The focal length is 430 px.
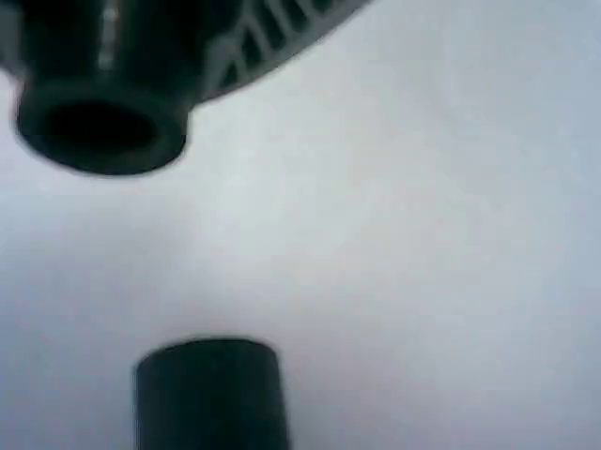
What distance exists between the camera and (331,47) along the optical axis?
5.55 inches

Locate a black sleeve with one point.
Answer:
[99,127]

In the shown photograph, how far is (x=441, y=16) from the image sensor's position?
5.32 inches
